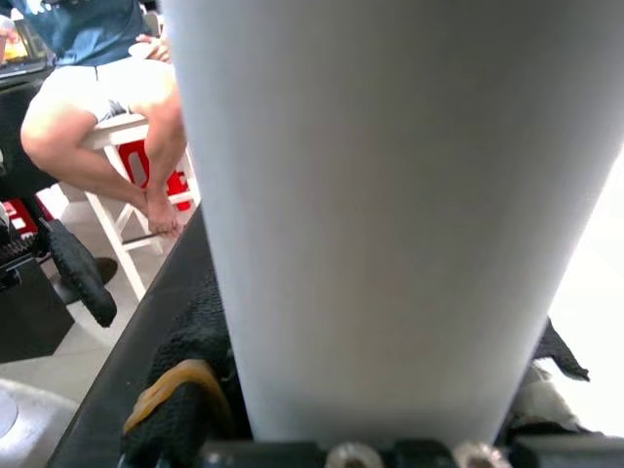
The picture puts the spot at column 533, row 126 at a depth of 4 centimeters.
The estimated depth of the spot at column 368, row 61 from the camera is 4 centimeters.
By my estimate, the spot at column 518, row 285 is 5 centimeters from the camera.
